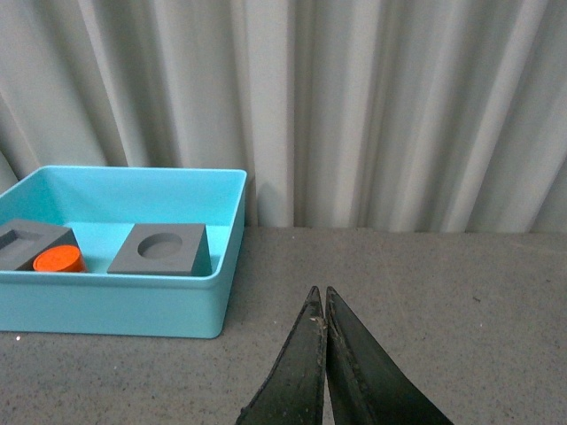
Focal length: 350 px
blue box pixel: (115, 306)
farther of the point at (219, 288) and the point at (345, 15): the point at (345, 15)
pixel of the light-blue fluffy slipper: no light-blue fluffy slipper visible
